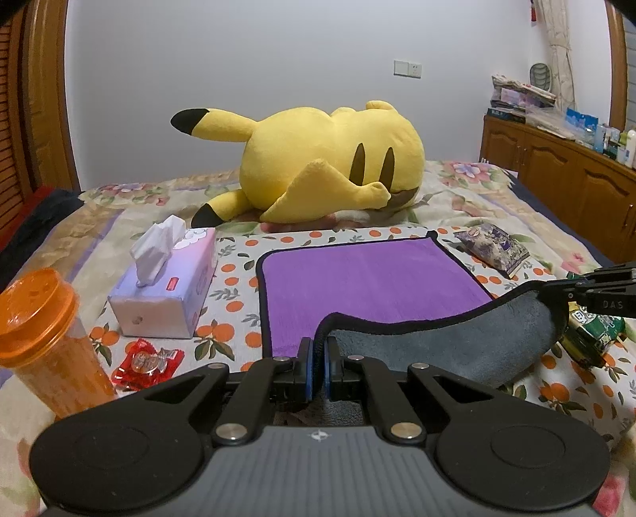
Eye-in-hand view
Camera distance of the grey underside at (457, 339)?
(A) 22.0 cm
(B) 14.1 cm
(A) 22.0 cm
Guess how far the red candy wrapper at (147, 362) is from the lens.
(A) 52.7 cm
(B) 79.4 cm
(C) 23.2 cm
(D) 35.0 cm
(C) 23.2 cm
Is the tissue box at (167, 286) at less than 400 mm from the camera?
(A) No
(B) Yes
(B) Yes
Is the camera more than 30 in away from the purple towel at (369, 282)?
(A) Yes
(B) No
(B) No
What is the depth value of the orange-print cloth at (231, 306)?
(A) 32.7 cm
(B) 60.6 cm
(A) 32.7 cm
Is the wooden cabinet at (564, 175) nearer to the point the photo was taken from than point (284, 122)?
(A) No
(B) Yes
(A) No
